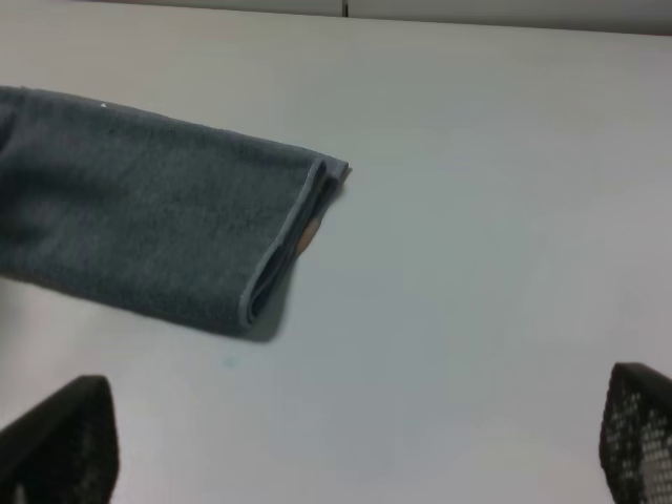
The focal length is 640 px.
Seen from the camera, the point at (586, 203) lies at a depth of 49.3 cm.
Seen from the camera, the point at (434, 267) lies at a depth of 45.6 cm.
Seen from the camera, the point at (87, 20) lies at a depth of 64.1 cm.
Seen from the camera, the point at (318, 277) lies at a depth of 45.1 cm.
